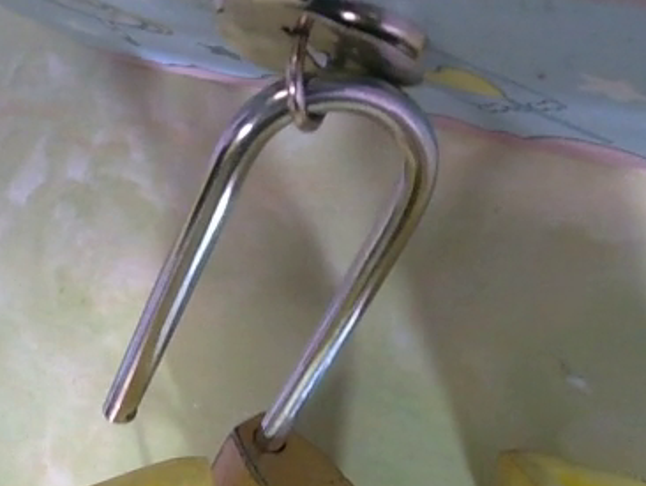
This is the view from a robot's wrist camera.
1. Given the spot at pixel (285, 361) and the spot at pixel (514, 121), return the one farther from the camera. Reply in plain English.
Of the spot at pixel (285, 361) and the spot at pixel (514, 121), the one farther from the camera is the spot at pixel (285, 361).
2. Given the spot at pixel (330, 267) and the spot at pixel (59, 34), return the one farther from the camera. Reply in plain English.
Of the spot at pixel (330, 267) and the spot at pixel (59, 34), the one farther from the camera is the spot at pixel (59, 34).
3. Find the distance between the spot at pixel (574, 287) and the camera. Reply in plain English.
The spot at pixel (574, 287) appears at a camera distance of 9.3 centimeters.
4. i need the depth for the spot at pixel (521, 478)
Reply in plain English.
The z-distance from the camera to the spot at pixel (521, 478) is 8.1 centimeters.
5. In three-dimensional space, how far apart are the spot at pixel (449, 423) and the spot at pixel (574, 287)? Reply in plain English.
The segment joining the spot at pixel (449, 423) and the spot at pixel (574, 287) has a length of 2.7 centimeters.
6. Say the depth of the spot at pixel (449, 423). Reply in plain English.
The camera is separated from the spot at pixel (449, 423) by 10.0 centimeters.
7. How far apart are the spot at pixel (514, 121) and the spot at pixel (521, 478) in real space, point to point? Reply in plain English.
From the spot at pixel (514, 121) to the spot at pixel (521, 478) it is 4.4 centimeters.
